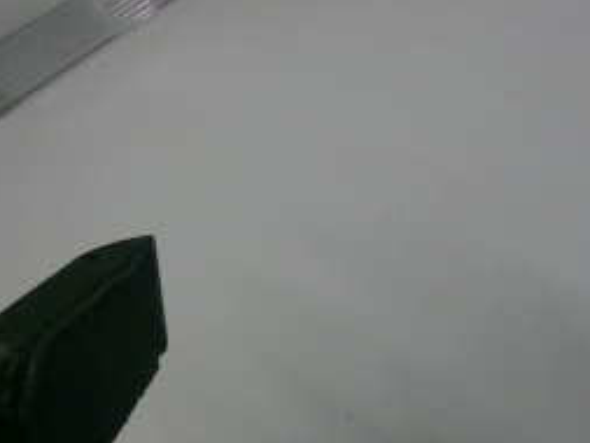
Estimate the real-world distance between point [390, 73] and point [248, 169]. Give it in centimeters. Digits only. 8.8
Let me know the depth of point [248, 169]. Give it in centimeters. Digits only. 23.5
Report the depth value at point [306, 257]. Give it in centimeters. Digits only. 19.5
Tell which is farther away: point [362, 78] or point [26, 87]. point [26, 87]
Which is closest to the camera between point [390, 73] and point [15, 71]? point [390, 73]
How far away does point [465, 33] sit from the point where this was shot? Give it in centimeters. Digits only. 25.7
